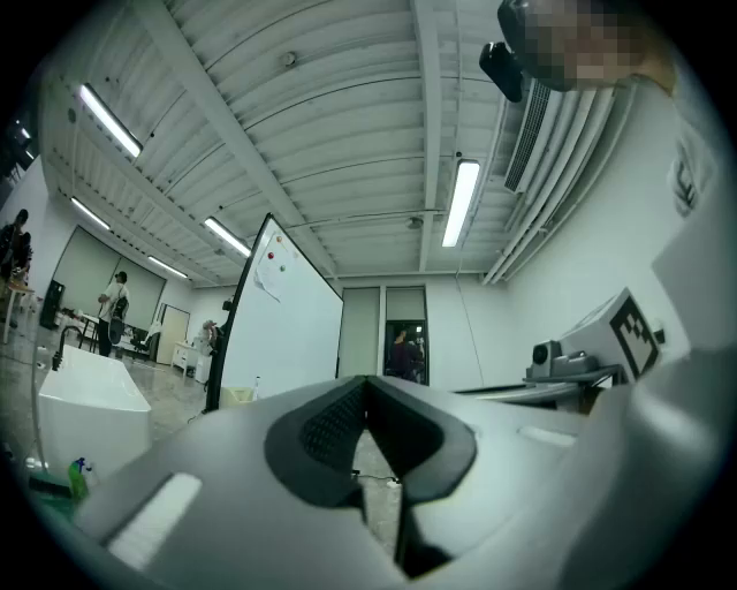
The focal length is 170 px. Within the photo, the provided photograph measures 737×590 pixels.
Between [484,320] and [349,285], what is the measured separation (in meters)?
2.139

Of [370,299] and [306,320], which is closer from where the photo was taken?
[306,320]

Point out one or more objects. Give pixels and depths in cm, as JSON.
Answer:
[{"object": "whiteboard", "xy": [283, 323], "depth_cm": 65.1}]

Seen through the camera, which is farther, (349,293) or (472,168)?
(349,293)

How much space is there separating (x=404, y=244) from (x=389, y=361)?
5.214 feet

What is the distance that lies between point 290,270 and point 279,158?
1211 mm

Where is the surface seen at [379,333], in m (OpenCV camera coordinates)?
(0.167, 0.567, 2.482)

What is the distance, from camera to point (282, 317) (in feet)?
2.127

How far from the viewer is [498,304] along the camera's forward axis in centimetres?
223.3

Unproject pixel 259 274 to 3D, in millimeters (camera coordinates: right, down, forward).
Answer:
(-366, -67, 531)

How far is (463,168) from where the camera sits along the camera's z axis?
94.7 centimetres

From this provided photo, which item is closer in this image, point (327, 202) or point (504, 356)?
point (327, 202)

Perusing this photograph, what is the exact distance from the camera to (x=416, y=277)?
2.672 metres

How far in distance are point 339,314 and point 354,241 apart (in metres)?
1.169

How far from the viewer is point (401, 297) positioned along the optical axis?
105.87 inches

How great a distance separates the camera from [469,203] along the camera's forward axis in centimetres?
119.8

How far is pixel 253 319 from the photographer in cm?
49.4

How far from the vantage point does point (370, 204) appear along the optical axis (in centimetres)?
163.9
